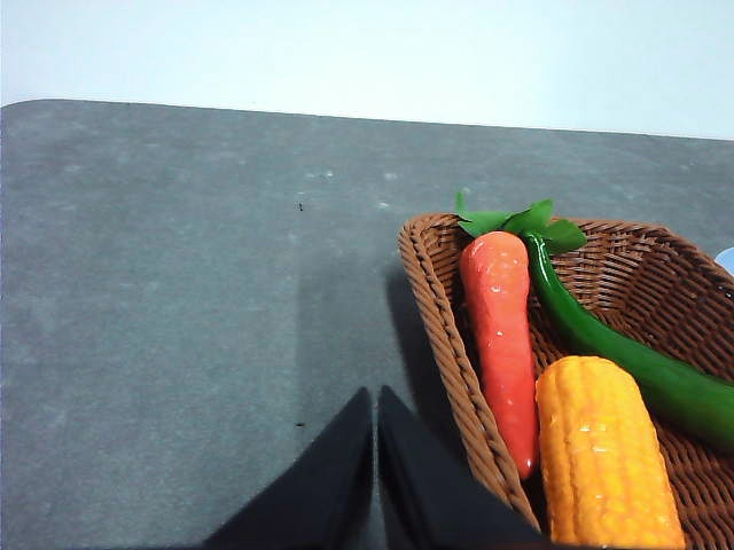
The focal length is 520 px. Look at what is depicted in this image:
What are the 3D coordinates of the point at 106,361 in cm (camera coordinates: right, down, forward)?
(-15.4, 4.9, 29.3)

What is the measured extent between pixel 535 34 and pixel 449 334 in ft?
1.98

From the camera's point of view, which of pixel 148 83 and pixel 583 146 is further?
pixel 583 146

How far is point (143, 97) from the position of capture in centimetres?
67.5

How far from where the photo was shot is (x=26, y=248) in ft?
1.24

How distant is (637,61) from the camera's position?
2.424 feet

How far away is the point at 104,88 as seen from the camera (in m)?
0.66

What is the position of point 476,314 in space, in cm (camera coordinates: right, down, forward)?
(5.3, 2.2, 28.9)

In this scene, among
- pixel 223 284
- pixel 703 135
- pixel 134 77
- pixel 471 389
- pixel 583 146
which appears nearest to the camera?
pixel 471 389

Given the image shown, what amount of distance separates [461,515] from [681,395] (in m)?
0.23

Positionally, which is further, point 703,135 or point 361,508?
point 703,135

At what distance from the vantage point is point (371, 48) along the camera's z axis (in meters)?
0.68

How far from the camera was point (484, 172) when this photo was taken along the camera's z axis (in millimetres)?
605

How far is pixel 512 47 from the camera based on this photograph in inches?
27.73

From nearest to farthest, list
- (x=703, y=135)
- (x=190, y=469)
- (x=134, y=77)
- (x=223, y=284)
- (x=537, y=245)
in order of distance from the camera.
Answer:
(x=190, y=469) → (x=537, y=245) → (x=223, y=284) → (x=134, y=77) → (x=703, y=135)

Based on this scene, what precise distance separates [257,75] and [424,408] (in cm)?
54.6

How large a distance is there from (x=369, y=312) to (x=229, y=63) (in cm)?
46.6

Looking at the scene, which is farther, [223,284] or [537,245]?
[223,284]

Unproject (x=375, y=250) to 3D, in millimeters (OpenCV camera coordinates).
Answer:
(-5, -20, 427)

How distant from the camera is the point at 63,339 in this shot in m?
0.30

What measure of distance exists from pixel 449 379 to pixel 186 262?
0.801 ft

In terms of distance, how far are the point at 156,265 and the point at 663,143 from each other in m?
0.73

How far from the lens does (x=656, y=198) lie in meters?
0.59
